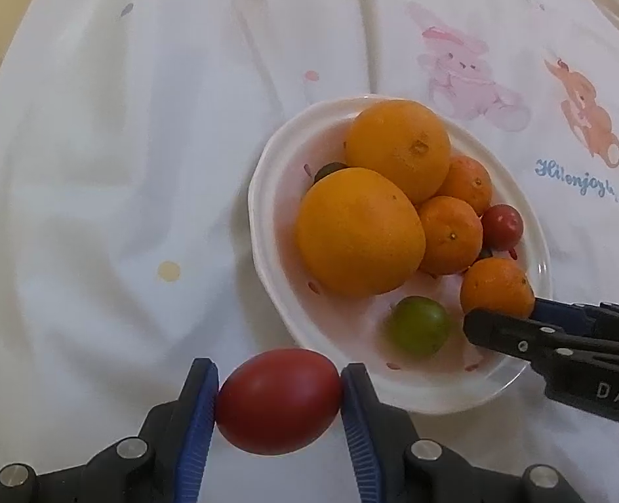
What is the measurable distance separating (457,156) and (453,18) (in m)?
0.221

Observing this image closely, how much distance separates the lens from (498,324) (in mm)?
181

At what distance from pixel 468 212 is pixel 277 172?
111 millimetres

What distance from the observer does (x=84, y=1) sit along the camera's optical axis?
22.1cm

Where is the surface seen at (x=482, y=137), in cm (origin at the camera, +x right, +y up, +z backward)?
(13.9, 9.1, -29.3)

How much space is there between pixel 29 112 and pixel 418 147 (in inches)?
9.23

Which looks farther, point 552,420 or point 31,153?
point 552,420

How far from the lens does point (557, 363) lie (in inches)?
5.02

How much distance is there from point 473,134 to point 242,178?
192mm

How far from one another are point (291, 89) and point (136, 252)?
6.02 inches

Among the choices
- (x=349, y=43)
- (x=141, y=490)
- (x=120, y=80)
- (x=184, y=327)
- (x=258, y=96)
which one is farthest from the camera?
(x=349, y=43)

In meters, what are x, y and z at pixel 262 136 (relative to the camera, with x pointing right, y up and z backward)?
(-0.027, 0.068, -0.231)

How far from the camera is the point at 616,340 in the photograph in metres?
0.170

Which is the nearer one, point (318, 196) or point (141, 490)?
point (141, 490)

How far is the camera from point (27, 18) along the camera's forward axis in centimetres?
21.3

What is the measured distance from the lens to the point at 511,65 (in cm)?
34.7

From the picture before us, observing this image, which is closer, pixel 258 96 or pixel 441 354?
pixel 441 354

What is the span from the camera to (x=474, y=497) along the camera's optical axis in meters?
0.061

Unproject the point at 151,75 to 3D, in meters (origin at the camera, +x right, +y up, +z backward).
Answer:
(-0.088, 0.103, -0.204)

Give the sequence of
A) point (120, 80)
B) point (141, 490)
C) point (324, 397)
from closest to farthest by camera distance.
point (141, 490) → point (324, 397) → point (120, 80)

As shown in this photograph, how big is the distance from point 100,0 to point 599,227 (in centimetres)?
43.8

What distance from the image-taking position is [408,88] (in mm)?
292

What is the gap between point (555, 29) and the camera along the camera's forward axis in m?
0.412
